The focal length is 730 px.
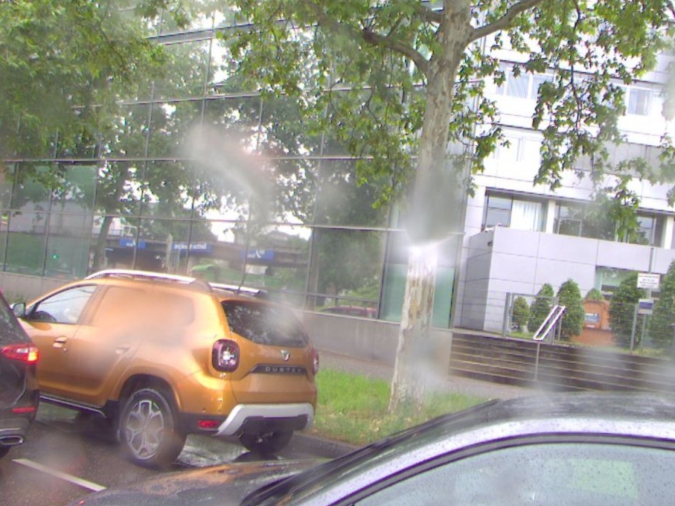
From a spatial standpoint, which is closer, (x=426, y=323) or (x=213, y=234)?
(x=426, y=323)

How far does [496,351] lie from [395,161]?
344 inches

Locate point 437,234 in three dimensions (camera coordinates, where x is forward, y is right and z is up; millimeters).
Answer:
(9884, 1353, 227)

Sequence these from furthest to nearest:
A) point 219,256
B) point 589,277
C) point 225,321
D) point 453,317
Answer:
point 589,277 > point 219,256 > point 453,317 > point 225,321

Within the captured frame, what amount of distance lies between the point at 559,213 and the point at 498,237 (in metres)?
9.53

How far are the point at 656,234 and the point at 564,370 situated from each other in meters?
31.9

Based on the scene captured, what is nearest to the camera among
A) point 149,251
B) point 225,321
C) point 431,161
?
point 225,321

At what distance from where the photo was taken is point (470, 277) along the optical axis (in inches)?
1659

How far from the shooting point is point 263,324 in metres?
6.84

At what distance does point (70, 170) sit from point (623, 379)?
2794 cm

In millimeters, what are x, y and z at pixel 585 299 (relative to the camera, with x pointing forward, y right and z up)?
(32413, 11131, -2016)

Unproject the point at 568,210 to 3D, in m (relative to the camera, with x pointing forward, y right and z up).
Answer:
(45.63, 14.49, 2.55)

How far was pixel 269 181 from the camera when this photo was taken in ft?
98.1

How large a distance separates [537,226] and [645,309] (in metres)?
25.0

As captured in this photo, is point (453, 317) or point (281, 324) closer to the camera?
point (281, 324)

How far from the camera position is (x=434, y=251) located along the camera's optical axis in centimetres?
989

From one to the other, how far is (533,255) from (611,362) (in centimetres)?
2002

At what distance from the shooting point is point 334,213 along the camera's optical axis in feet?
96.6

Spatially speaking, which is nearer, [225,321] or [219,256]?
[225,321]

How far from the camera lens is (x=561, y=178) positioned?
1220 centimetres

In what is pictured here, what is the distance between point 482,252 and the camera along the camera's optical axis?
39830 millimetres

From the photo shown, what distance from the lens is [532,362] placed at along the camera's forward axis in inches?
735

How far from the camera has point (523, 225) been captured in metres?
45.2
